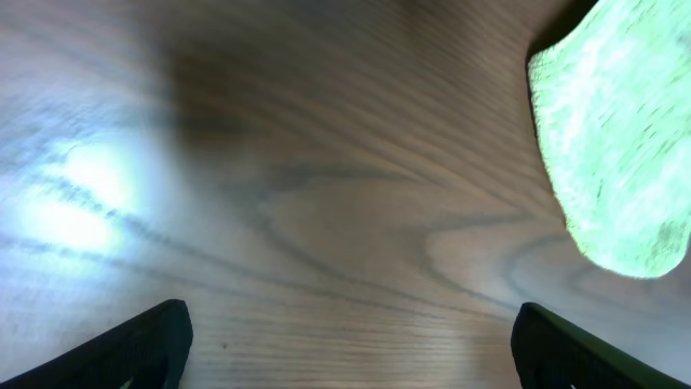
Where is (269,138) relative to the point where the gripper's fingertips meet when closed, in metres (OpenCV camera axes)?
(-0.037, -0.061, 0.075)

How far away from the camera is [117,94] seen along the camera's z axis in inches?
5.49

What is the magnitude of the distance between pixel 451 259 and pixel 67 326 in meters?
0.23

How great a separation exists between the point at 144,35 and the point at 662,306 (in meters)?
0.59

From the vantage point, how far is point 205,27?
143mm

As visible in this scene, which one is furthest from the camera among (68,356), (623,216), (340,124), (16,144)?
(623,216)

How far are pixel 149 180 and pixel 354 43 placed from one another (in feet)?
0.38

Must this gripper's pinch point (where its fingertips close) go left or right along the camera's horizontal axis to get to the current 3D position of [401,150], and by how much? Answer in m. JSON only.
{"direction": "right", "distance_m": 0.031}

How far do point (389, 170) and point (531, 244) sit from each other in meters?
0.16

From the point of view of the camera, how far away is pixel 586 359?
0.07m

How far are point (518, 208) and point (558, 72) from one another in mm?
96

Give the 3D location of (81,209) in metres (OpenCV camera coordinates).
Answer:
(-0.115, 0.006, 0.150)

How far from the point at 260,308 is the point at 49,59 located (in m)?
0.15

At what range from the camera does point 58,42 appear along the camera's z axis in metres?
0.13

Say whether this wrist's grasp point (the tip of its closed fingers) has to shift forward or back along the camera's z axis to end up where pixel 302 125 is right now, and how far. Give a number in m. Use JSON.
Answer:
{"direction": "forward", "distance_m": 0.078}

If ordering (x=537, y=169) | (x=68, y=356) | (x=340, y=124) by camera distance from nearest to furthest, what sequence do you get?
1. (x=68, y=356)
2. (x=340, y=124)
3. (x=537, y=169)

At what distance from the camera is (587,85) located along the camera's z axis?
9.52 inches

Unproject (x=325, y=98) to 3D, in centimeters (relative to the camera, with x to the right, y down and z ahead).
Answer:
(-1.1, -4.8, 17.3)

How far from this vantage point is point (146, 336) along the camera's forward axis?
0.251ft

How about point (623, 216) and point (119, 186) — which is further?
point (623, 216)

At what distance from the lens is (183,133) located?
0.506ft

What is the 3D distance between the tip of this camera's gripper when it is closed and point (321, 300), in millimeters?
130

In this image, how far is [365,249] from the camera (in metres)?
0.22

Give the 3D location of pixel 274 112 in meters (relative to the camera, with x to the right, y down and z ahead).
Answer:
(-0.035, -0.039, 0.166)

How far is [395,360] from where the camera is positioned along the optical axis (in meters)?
0.27

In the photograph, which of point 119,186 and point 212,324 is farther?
point 212,324

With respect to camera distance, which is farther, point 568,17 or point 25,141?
point 568,17
